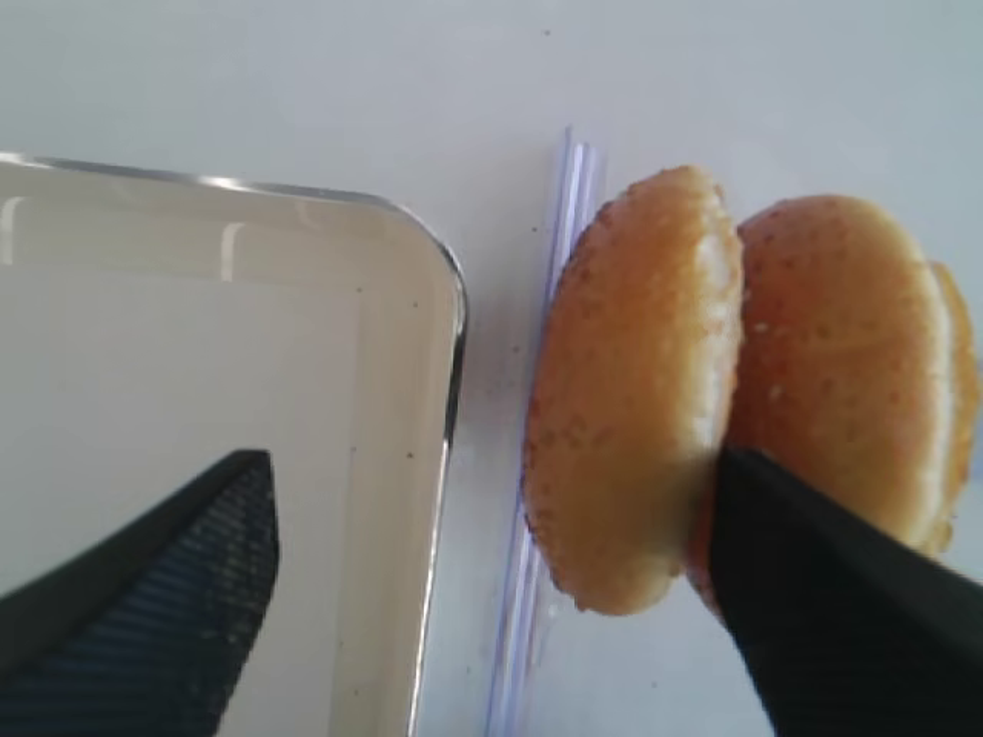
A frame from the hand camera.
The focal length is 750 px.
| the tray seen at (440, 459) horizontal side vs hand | left |
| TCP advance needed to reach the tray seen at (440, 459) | 3.3 in |
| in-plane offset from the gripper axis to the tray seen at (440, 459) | left 0.6 in, then down 1.7 in |
